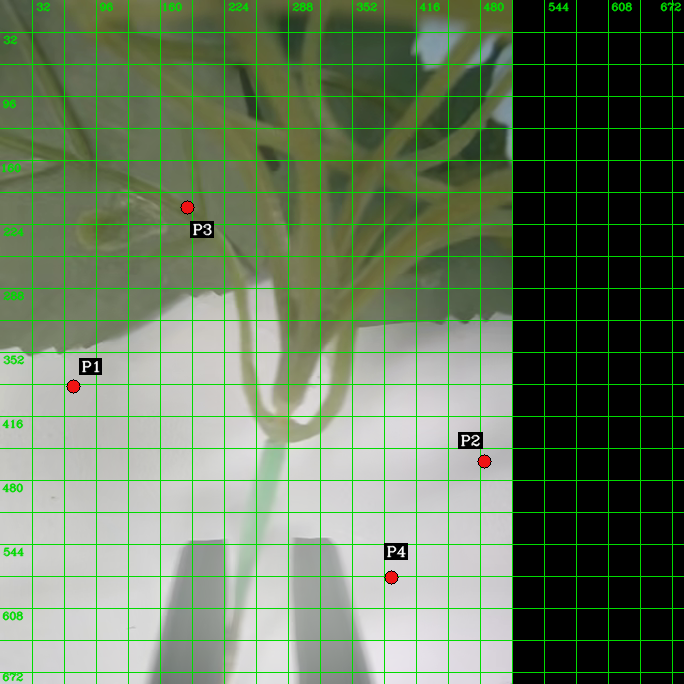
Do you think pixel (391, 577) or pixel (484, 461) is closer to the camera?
Pixel (484, 461)
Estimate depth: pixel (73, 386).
8.8 centimeters
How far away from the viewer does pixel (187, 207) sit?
6.9 centimeters
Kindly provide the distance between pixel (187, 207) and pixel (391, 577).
11.6 centimeters
